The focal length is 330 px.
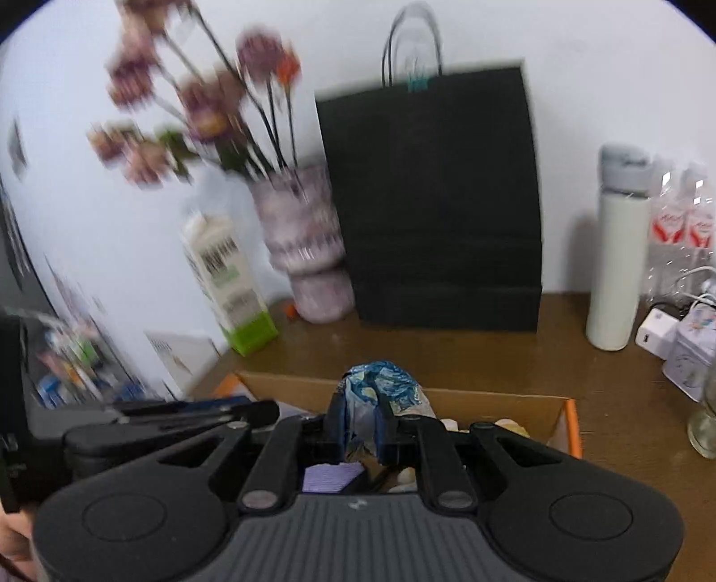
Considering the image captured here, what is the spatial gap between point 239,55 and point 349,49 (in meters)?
0.18

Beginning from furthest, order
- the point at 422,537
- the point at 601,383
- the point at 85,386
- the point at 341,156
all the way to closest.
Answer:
the point at 85,386 > the point at 341,156 > the point at 601,383 > the point at 422,537

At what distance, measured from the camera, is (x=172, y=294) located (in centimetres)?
86.2

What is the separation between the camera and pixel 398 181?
0.36m

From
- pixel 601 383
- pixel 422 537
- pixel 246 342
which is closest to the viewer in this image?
pixel 422 537

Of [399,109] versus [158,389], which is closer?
[399,109]

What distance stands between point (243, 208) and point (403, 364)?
1.442 ft

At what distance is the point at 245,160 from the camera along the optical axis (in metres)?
0.41

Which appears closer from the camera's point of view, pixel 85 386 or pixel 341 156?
pixel 341 156

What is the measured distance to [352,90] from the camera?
0.32 meters

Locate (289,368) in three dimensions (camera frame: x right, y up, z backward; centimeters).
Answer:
(-9.7, -6.2, -45.1)

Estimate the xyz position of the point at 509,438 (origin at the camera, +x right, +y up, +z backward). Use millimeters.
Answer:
(40, -31, -80)

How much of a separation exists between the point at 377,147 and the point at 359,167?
0.112 ft

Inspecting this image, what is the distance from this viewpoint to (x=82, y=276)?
1.08 metres

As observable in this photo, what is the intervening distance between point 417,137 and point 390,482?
0.34 meters

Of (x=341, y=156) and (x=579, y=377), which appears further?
(x=341, y=156)

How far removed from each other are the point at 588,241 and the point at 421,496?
49.2 cm

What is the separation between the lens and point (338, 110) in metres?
0.34

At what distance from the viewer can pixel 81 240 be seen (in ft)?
3.04

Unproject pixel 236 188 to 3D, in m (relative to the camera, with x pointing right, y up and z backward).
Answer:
(-0.240, 0.262, -0.577)

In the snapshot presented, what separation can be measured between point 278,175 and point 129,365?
1492 millimetres

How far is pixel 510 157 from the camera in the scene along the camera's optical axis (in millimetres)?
288

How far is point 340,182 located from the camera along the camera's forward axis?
1.268ft
